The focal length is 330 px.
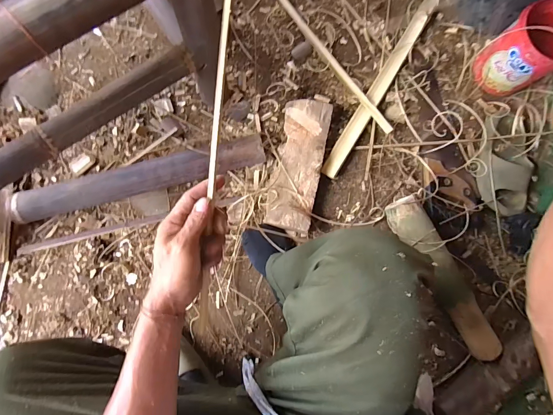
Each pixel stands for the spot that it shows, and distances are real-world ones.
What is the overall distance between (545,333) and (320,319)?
0.225 meters

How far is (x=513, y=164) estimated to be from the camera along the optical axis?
0.722 meters

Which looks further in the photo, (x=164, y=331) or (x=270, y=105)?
(x=270, y=105)

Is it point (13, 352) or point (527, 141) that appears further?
point (527, 141)

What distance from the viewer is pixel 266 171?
750 millimetres

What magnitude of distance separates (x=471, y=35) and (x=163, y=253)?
894 mm

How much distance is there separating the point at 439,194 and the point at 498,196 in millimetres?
141

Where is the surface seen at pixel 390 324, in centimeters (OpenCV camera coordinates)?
(9.7, 10.0, 27.9)

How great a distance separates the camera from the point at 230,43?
0.801 meters

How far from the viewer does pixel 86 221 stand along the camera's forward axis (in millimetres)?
713

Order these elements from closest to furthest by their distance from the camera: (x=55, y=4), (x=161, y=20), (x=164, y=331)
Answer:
(x=164, y=331) < (x=55, y=4) < (x=161, y=20)

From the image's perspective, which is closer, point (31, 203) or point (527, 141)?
point (31, 203)

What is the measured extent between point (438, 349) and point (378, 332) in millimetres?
545

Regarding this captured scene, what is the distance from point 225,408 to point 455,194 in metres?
0.624

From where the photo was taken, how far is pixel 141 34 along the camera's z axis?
2.628 ft

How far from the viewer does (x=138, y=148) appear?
30.04 inches

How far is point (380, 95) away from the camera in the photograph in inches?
30.63

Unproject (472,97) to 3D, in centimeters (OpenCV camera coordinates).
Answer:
(47.1, -26.4, 79.2)

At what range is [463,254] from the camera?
2.448ft

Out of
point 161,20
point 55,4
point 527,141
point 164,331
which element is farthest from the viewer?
point 527,141

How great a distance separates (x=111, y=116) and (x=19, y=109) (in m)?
0.349

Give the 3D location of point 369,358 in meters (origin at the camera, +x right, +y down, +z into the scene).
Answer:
(0.086, 0.138, 0.300)

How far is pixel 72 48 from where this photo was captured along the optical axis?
0.793 metres
